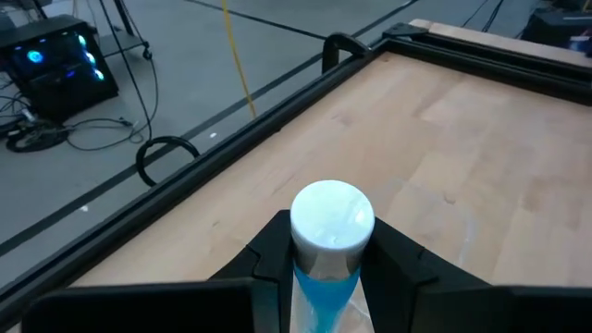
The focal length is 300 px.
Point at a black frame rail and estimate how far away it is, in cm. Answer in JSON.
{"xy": [560, 80], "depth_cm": 39.6}
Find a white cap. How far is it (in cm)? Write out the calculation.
Location: (331, 213)
Opposite edges: (332, 180), (332, 278)
Span in the image = 278 - 180 = 98 px
True span: about 2.8 cm
Distance = focal length * true span / span in the image = 300 * 2.8 / 98 = 8.6 cm
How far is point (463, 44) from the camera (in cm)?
47.2
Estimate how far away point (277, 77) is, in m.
2.133
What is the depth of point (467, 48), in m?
0.471
